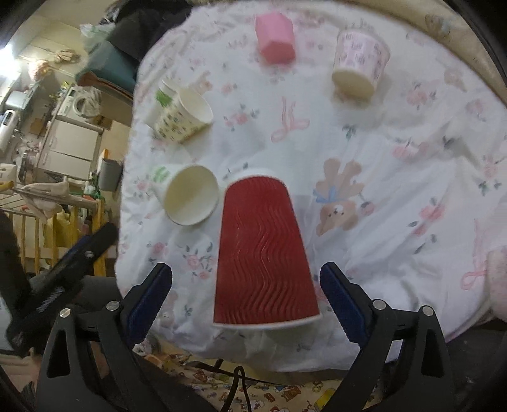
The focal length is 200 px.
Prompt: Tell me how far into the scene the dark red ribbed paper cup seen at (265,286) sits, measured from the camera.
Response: 4.6 inches.

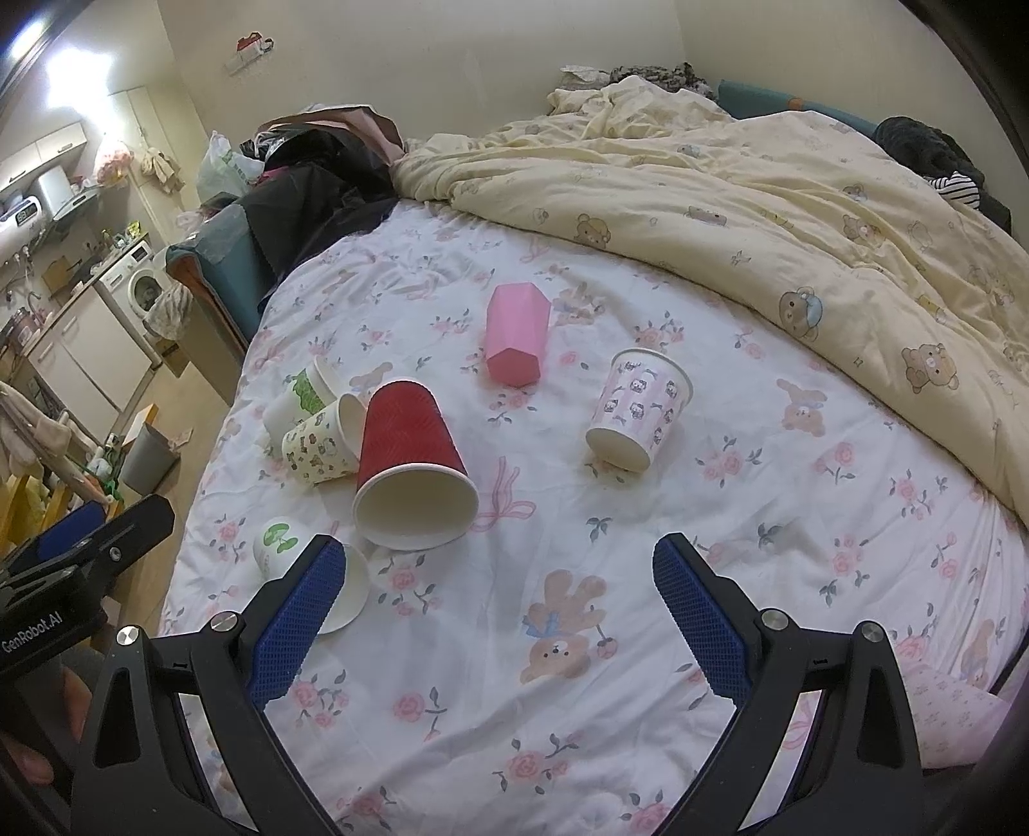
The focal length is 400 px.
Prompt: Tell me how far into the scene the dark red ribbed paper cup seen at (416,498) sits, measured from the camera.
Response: 10.6 inches.

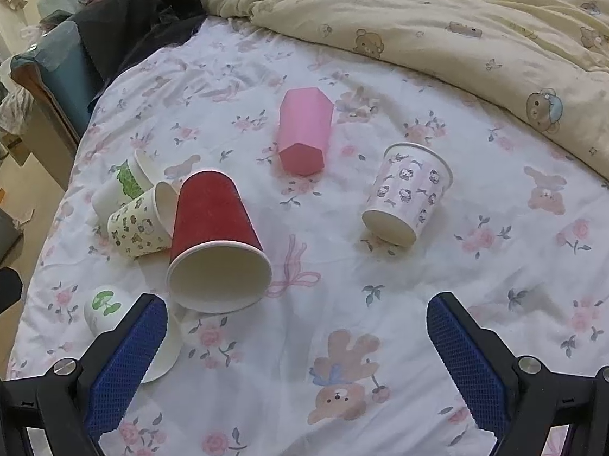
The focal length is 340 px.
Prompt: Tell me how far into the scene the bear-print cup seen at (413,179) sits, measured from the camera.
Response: 10.6 inches.

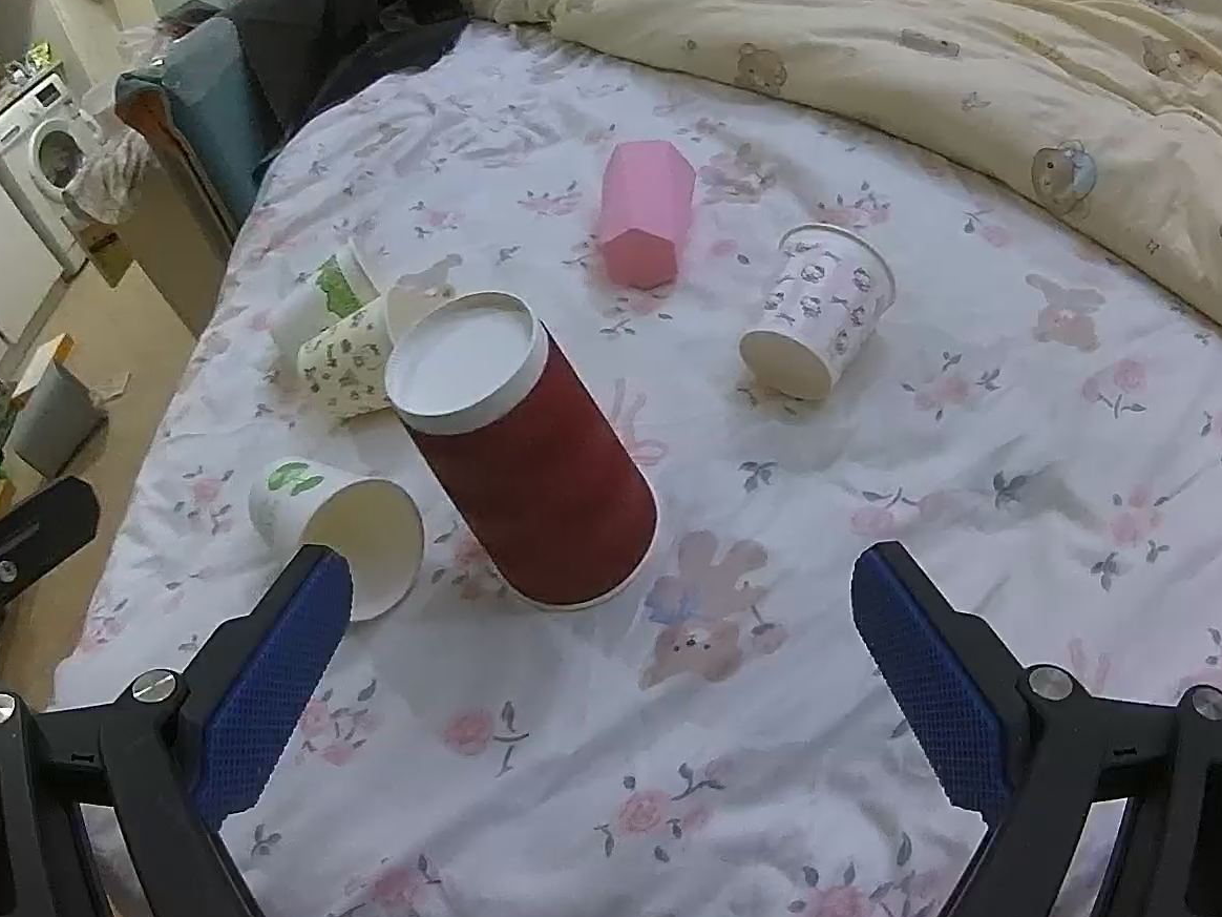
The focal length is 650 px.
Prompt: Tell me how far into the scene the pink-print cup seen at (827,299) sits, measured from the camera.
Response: 11.9 inches.

